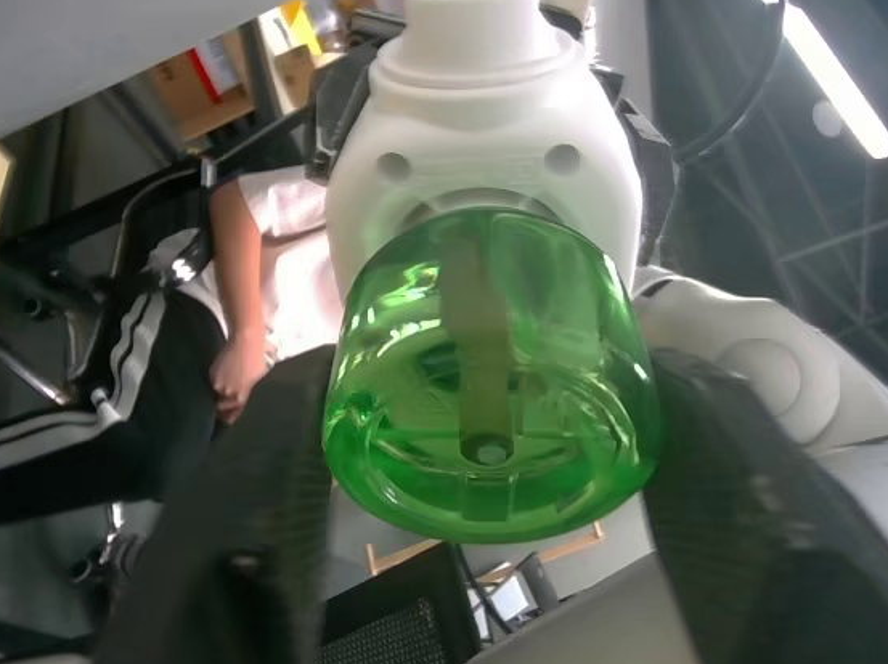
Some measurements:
**Width of the green bottle please. Answer in cm.**
Close to 4.0 centimetres.

**Checking: how far is the green bottle from my camera right now? Answer in cm.**
Looks like 7.9 centimetres.

